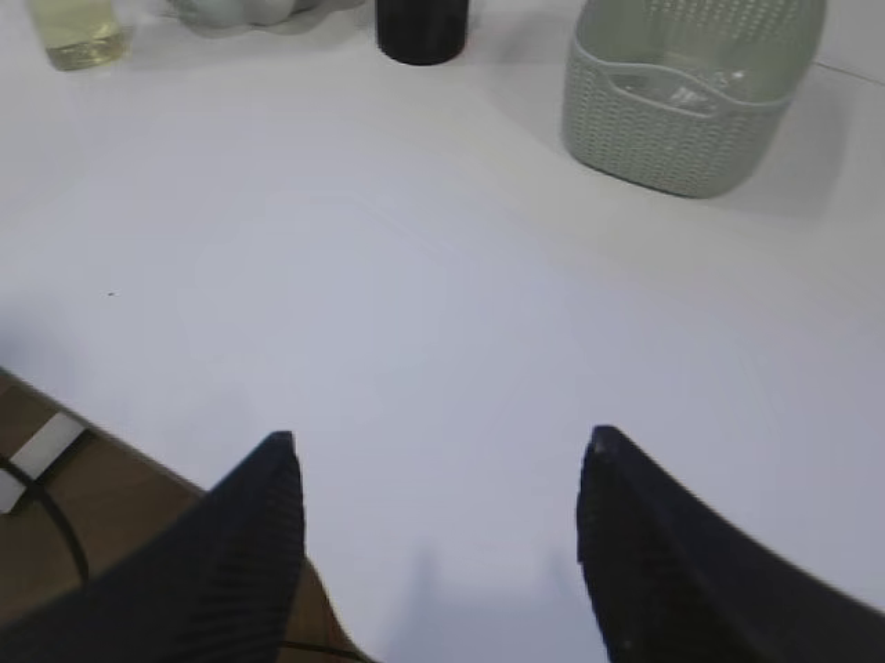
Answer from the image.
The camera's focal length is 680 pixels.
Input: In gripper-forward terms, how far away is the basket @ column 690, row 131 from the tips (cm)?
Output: 34.1 cm.
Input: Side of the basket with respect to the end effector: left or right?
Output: Right.
